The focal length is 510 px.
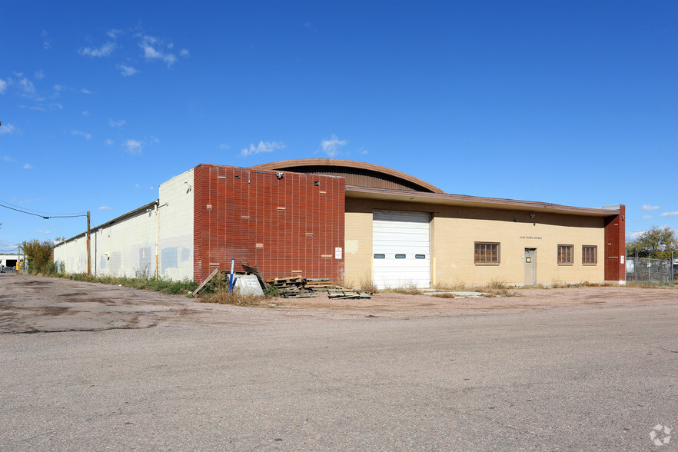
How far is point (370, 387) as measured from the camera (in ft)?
20.2

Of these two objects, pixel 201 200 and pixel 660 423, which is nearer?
pixel 660 423

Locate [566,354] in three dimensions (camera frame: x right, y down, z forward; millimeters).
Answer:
(3644, 2059, 8211)

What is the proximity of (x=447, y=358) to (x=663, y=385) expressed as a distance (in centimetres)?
280

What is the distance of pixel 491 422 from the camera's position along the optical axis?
16.1 ft

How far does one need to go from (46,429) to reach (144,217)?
27635mm

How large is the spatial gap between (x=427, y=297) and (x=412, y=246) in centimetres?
524

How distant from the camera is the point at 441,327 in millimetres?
11695

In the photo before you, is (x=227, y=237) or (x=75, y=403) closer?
(x=75, y=403)

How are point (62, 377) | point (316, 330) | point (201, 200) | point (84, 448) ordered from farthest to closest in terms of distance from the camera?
point (201, 200) → point (316, 330) → point (62, 377) → point (84, 448)

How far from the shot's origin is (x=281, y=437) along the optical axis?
4.47 meters

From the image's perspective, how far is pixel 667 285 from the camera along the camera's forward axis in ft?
111

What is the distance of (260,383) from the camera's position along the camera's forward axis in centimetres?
628

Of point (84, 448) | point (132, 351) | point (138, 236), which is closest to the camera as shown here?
point (84, 448)

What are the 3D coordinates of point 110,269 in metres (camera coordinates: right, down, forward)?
(-18.13, 3.44, 40.72)

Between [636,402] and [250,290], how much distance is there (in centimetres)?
1553

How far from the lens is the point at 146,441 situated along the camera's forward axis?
4.34m

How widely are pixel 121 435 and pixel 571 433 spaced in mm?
4010

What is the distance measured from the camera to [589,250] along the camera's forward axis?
3459 cm

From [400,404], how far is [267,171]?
18493mm

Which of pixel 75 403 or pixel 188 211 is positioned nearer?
pixel 75 403

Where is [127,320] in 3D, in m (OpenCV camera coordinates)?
(-5.37, 2.40, 13.08)

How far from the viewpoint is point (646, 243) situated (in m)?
58.4
